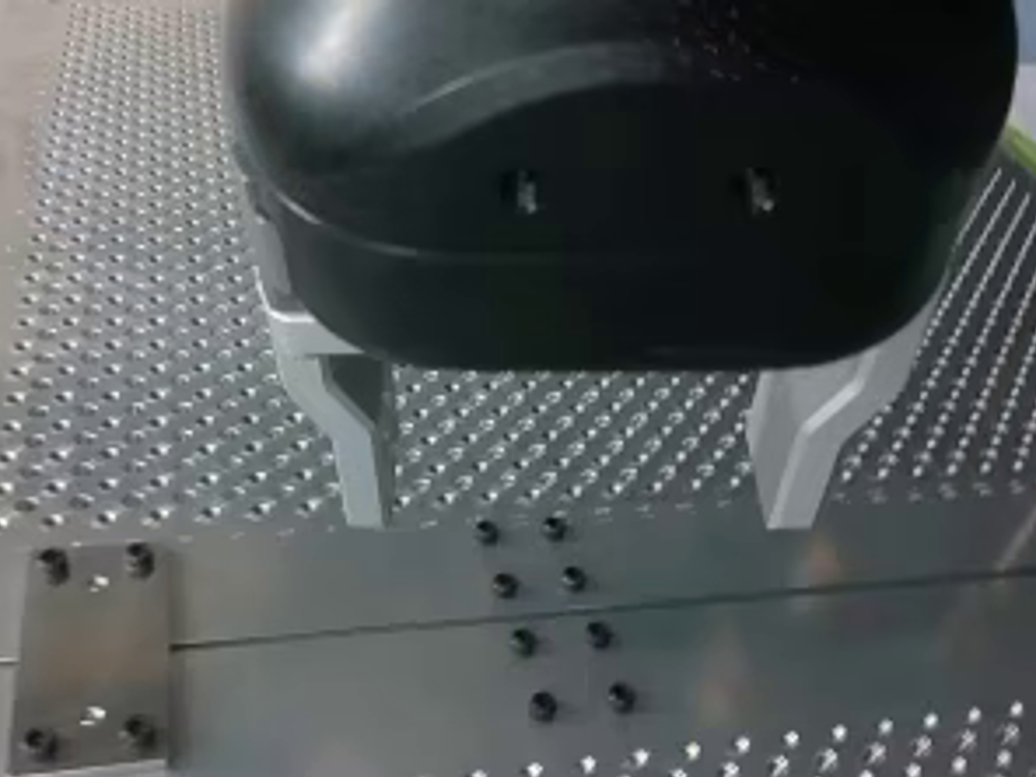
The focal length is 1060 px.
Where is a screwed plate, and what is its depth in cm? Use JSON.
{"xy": [92, 652], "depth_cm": 37.4}
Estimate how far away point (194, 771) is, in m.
0.35
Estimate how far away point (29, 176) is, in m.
0.63
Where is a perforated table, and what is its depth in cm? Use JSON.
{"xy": [99, 264], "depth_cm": 56.8}
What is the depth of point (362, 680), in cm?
38.7
